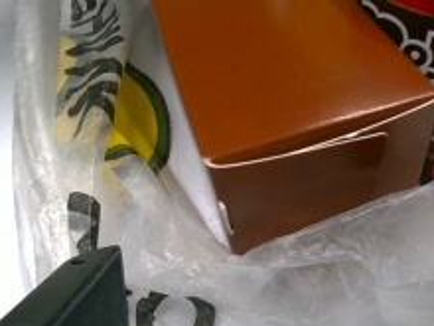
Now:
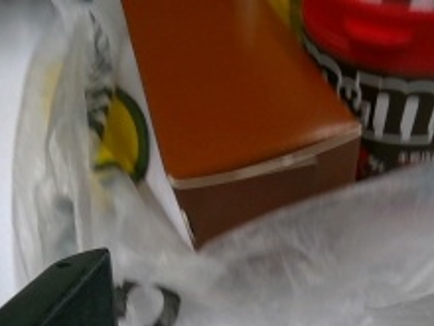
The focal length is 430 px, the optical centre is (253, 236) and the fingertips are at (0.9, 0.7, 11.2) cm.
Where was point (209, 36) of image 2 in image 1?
out of view
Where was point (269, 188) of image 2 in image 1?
[326, 167]
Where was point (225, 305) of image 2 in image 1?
[269, 319]
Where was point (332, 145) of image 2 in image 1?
[405, 112]
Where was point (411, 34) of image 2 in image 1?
out of view
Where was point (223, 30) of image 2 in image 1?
out of view
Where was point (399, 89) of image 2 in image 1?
out of view
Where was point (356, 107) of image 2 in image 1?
[423, 74]
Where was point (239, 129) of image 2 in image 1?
[287, 97]
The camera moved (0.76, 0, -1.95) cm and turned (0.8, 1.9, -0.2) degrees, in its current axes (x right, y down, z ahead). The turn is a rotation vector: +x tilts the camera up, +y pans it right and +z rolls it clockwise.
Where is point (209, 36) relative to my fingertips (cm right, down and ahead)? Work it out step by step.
In image 1: out of view, so can't triangulate
Depth by eye ~ 13.3 cm
Right of the camera = (x - centre x) * depth / focal length = (209 - 253) * 13.3 / 430 = -1.4 cm
Down from the camera = (y - centre y) * depth / focal length = (36 - 236) * 13.3 / 430 = -6.2 cm
Offset = (right, down, depth) - fingertips = (-1.4, -6.2, 13.3) - (0.9, 0.7, 11.2) = (-2.3, -6.9, 2.1) cm
If I closed now, would that point be between the fingertips? no
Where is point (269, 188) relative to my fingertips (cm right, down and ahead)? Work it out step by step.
In image 1: (326, 167)
Lens distortion: small
With the camera's turn undone = (326, 167) rotated by (-0.8, -1.9, 0.2) degrees = (311, 174)
Disparity in x = 311 - 269 = 42 px
Pixels from centre = 311 - 253 = 58 px
Depth = (focal length * move right - pixels from centre * move ahead) / disparity = (430 * 0.76 - 58 * (-1.95)) / 42 = (326.8 - (-113.1)) / 42 = 439.9 / 42 = 10.5 cm
Right of the camera = (x - centre x) * depth / focal length = (269 - 253) * 10.5 / 430 = 0.4 cm
Down from the camera = (y - centre y) * depth / focal length = (188 - 236) * 10.5 / 430 = -1.2 cm
Offset = (right, down, depth) - fingertips = (0.4, -1.2, 10.5) - (0.9, 0.7, 11.2) = (-0.5, -1.9, -0.7) cm
If I closed now, would that point be between the fingertips? no
